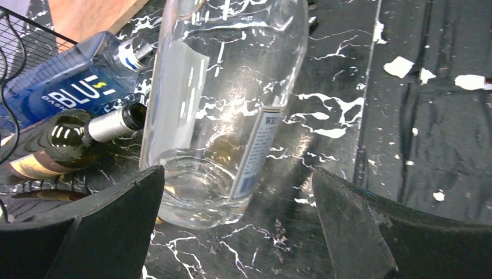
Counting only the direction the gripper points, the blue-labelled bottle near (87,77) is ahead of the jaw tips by 15.5 cm.
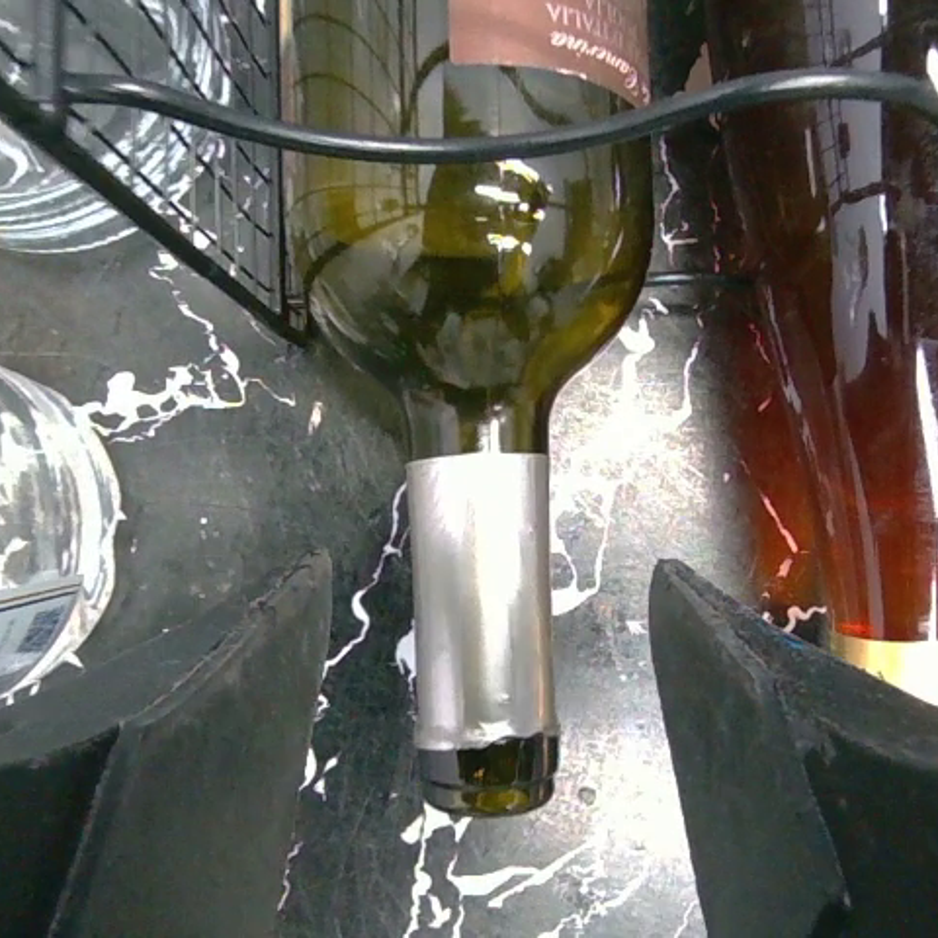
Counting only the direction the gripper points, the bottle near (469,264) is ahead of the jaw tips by 4.7 cm.
